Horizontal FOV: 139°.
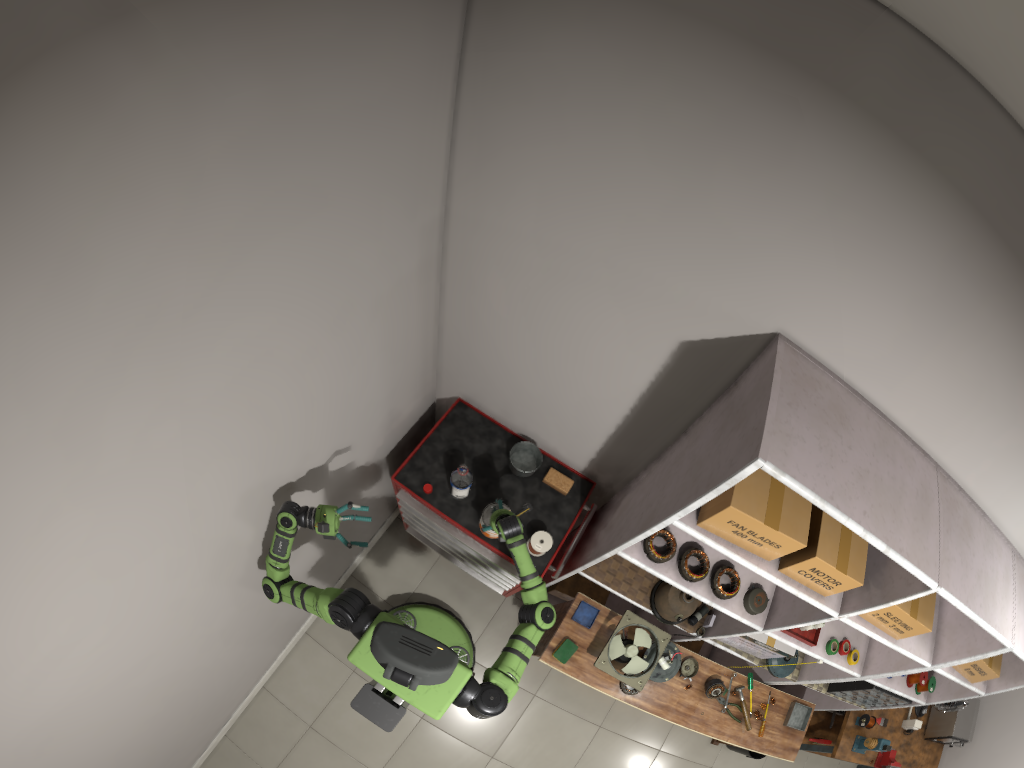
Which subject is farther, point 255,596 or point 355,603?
point 255,596

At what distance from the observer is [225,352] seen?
675mm

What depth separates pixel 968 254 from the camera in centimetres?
42.5

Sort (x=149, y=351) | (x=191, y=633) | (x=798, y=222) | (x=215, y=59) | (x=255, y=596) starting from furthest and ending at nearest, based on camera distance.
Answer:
(x=255, y=596), (x=191, y=633), (x=798, y=222), (x=149, y=351), (x=215, y=59)

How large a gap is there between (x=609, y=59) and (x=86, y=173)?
0.849 metres

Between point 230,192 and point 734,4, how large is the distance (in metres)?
0.867

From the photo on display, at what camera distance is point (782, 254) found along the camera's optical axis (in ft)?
2.289

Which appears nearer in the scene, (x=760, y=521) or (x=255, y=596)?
(x=760, y=521)

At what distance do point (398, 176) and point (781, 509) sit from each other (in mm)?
1138

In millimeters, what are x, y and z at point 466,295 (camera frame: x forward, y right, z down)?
(1323, -145, -282)

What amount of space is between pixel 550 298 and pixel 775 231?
621 millimetres

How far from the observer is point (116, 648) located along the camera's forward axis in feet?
1.918

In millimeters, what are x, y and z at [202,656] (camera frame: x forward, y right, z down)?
(1004, -1110, 978)

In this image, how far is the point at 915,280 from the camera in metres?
0.536

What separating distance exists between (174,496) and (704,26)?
136.6 cm

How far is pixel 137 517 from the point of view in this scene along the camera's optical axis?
1.947 feet

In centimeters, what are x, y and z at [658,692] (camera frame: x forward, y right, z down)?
(139.6, 62.6, 131.8)

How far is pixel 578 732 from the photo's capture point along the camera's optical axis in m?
1.809

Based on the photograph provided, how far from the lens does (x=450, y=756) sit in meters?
1.645

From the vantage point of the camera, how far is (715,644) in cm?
135.8

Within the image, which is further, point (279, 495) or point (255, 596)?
point (255, 596)

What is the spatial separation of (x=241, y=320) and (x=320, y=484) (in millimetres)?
807

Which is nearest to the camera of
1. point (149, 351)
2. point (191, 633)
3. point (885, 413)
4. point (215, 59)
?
point (215, 59)
